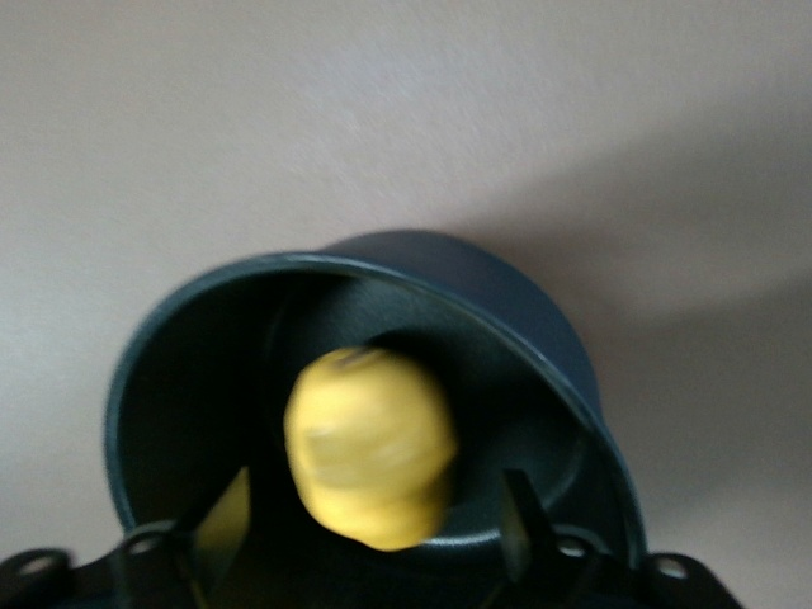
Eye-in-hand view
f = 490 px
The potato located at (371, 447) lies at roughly 16.4 cm from the camera.
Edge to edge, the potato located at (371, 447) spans 6.1 cm.
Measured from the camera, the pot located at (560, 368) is 11.5 cm away.
